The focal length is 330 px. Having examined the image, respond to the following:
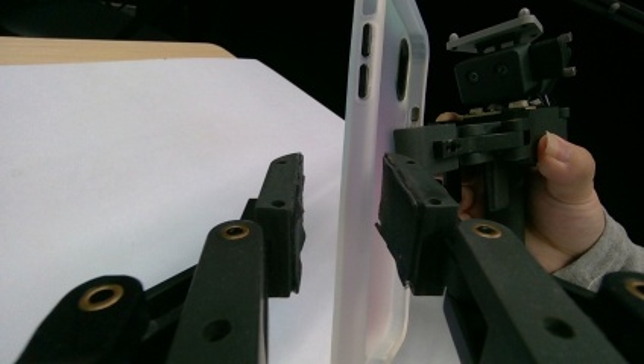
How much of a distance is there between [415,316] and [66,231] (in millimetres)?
277

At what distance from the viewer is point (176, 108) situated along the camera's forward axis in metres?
0.374

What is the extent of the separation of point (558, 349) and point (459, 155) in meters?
0.137

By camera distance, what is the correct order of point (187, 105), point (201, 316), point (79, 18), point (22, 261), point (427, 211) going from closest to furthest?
point (201, 316) → point (427, 211) → point (22, 261) → point (187, 105) → point (79, 18)

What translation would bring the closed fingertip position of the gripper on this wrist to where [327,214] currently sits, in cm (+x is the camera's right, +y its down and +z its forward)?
(-0.4, 3.2, 23.4)

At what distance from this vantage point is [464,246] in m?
0.069

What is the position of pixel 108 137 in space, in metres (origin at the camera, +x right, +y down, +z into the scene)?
(-0.192, -0.040, 0.295)

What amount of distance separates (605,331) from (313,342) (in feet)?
0.655

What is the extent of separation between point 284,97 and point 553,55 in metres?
0.388

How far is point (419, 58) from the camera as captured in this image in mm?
168

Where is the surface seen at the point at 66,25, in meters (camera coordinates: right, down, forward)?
(-0.638, -0.393, 0.816)

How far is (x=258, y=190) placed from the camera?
328 mm

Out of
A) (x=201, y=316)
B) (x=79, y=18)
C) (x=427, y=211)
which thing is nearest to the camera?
(x=201, y=316)

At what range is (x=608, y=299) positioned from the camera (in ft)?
0.198

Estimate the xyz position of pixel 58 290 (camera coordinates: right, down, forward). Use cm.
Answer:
(-15.1, 6.3, 18.8)

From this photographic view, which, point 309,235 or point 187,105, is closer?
point 309,235

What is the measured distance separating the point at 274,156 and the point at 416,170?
304 millimetres

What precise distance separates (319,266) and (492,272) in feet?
0.781

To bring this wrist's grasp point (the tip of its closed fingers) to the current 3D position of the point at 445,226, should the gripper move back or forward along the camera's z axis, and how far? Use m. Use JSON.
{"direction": "back", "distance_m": 0.034}

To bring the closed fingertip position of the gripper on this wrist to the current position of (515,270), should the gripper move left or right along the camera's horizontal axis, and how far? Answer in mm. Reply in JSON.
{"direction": "right", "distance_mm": 26}

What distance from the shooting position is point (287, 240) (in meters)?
0.080

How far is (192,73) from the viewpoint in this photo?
1.473 feet

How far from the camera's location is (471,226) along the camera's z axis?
73 mm

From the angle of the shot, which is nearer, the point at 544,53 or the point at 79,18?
the point at 544,53

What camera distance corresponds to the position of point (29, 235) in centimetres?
20.3

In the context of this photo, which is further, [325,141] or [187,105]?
[325,141]

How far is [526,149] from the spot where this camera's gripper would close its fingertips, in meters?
0.115
